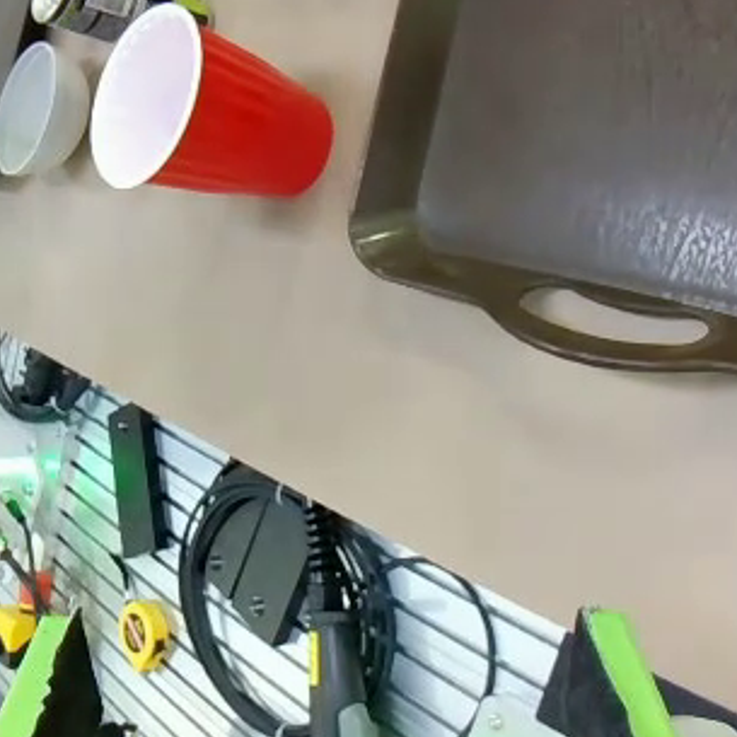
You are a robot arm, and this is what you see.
the tray at (697, 73) to the red cup at (196, 114) dist: 226 millimeters.
true length of the red cup at (196, 114): 128 millimeters.
far object the red cup at (196, 114) vs the bowl at (47, 97): The bowl.
